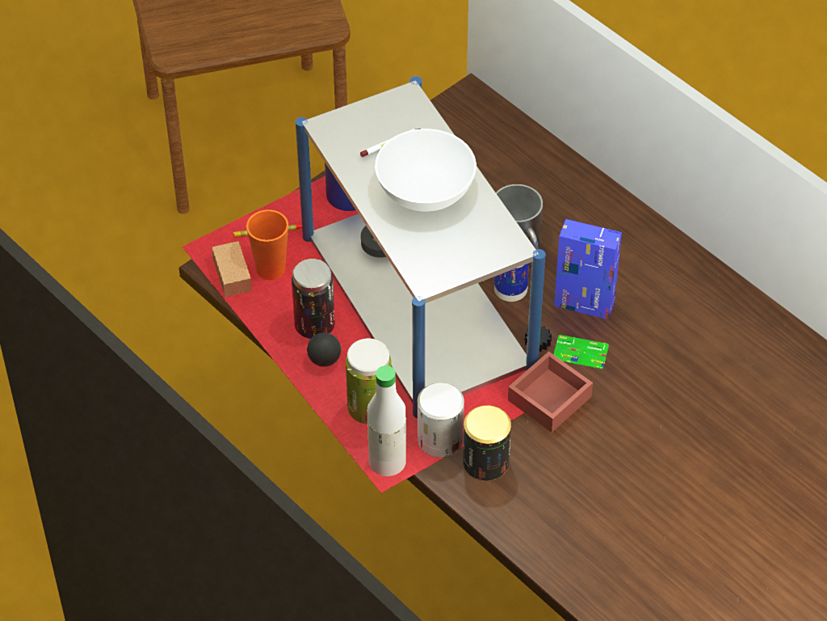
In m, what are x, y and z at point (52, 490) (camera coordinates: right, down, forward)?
(-0.627, 0.312, 3.881)

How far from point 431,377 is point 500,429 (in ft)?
0.751

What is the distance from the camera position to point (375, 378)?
354.5cm

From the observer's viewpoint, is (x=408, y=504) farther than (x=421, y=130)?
Yes

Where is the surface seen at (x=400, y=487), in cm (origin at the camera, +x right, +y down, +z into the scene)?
(-2.8, 36.7, 463.7)

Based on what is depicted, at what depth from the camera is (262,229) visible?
12.505 feet

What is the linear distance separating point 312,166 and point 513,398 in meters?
1.678

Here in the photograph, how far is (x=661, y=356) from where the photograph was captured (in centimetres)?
373.2

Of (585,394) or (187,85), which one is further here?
(187,85)

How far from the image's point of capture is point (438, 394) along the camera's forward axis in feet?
11.625

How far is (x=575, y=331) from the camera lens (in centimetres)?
376.5

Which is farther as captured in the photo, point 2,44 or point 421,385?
point 2,44

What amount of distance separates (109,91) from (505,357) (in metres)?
1.973

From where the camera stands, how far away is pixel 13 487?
4639 mm

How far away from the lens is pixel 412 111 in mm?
3689

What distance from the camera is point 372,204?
3559 millimetres

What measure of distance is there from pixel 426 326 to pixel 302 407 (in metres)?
1.060

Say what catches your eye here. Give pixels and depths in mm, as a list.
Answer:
- cup [268, 242]: 3747 mm
- tray [550, 391]: 3680 mm
